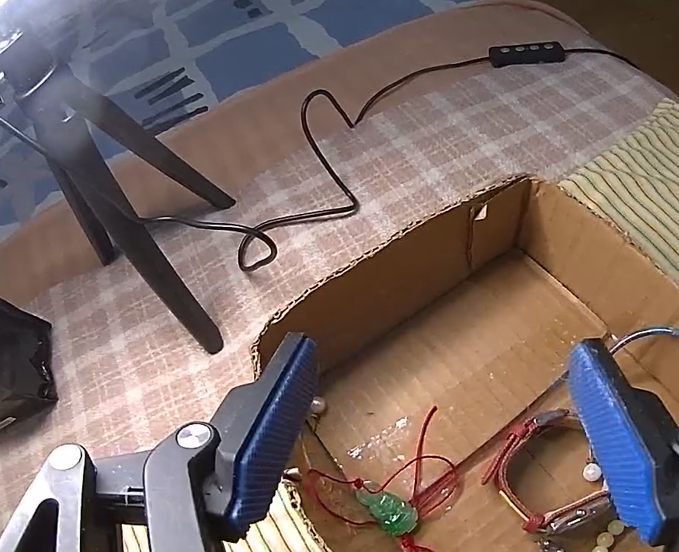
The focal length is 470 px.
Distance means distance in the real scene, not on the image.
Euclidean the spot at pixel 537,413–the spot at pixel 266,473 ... 16.9 cm
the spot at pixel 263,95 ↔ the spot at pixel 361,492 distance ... 33.3 cm
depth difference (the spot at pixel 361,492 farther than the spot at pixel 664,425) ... 13.5 cm
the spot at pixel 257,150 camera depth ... 35.9 cm
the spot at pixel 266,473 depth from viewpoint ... 8.4 cm
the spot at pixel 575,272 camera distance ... 22.5 cm
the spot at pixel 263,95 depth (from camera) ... 39.7 cm
